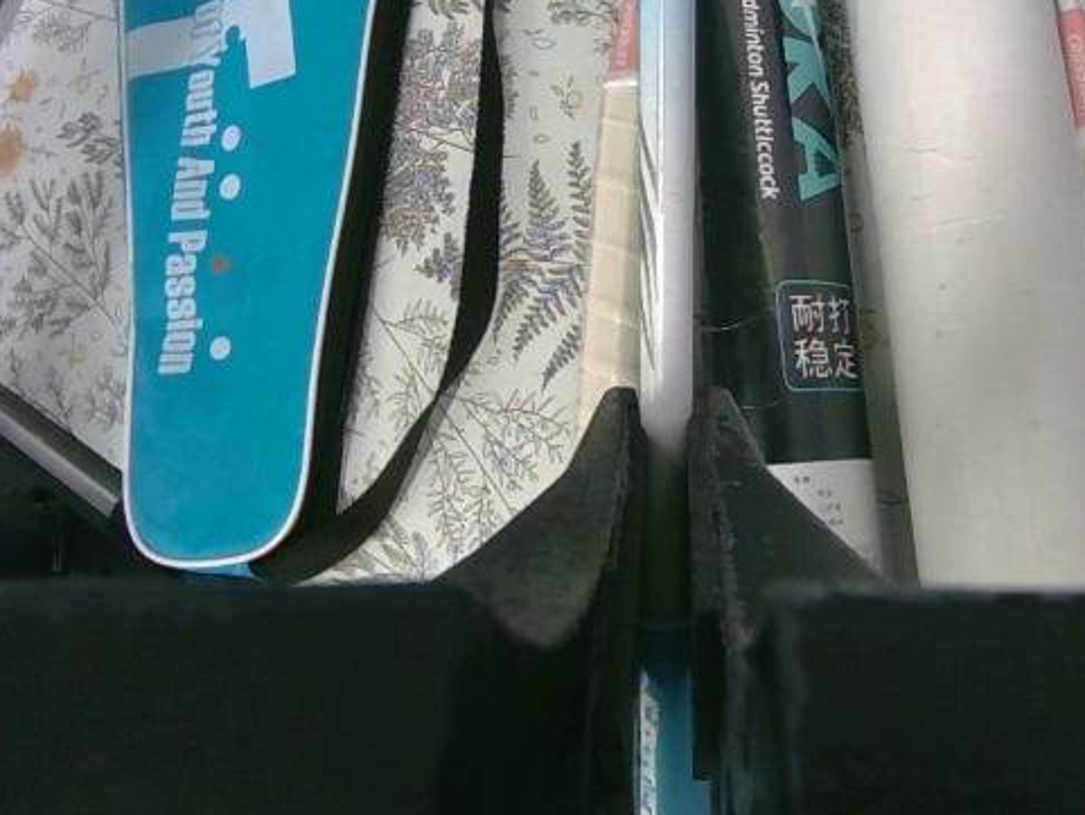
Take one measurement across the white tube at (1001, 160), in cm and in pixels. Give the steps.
Actual size ≈ 6.0 cm
Endpoints: (871, 178), (1074, 151)
Size in the image = √((1074 − 871)² + (178 − 151)²) = 205 px
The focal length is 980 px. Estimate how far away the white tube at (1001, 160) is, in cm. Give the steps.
Distance from the camera = focal length × actual size / size in the image = 980 × 6.0 / 205 = 28.7 cm
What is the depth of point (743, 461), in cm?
11.1
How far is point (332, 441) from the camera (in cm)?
41.5
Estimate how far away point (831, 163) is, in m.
0.314
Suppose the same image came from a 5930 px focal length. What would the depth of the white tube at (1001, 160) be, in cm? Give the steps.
Distance from the camera = focal length × actual size / size in the image = 5930 × 6.0 / 205 = 173.6 cm
